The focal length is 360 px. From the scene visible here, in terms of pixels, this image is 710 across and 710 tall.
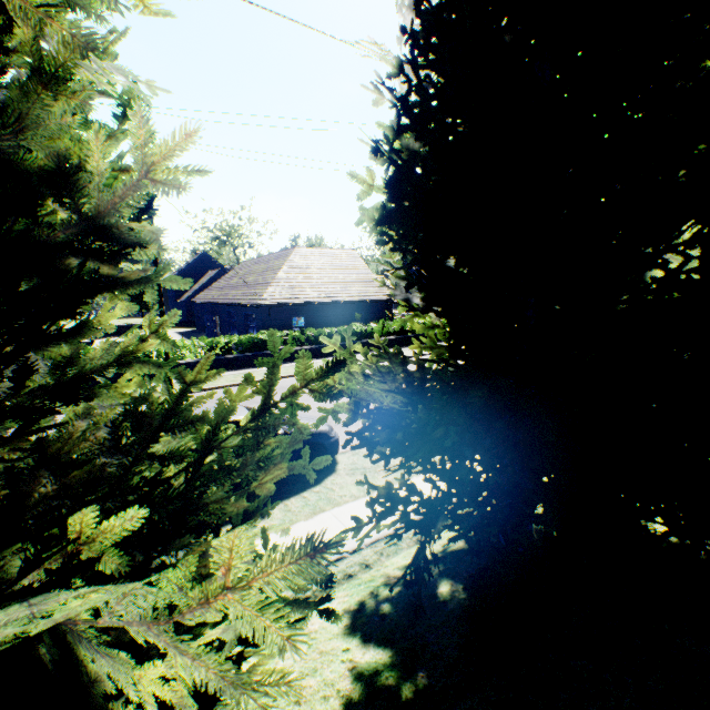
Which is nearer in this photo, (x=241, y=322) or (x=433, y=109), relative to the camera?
(x=433, y=109)

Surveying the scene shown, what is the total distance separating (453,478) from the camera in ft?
15.1

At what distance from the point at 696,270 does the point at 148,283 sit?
4.48m

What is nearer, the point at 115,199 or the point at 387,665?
the point at 115,199

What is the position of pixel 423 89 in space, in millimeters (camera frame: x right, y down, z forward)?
(661, -2576, 3441)

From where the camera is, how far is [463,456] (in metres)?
3.30

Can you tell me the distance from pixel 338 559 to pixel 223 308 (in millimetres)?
29208

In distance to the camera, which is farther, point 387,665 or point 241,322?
point 241,322

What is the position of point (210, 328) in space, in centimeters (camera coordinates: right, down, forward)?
(-1393, -251, 3416)

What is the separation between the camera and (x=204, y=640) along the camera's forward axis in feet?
6.03

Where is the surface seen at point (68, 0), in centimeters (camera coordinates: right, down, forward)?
(-119, -147, 147)

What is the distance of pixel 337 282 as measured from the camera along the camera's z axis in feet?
90.0

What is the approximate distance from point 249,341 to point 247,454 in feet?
64.8

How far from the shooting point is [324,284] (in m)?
26.6

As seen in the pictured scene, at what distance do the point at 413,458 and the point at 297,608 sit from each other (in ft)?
5.30

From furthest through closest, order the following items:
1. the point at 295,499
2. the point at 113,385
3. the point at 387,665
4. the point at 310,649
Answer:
1. the point at 295,499
2. the point at 310,649
3. the point at 387,665
4. the point at 113,385

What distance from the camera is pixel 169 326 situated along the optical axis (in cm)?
293

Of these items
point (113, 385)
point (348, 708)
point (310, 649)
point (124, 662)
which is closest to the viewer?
point (124, 662)

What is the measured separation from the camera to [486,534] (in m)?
3.76

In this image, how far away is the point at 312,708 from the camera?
335 cm

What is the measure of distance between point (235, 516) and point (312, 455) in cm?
633

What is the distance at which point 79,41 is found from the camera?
37.2 inches

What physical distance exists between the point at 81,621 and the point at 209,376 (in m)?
1.05
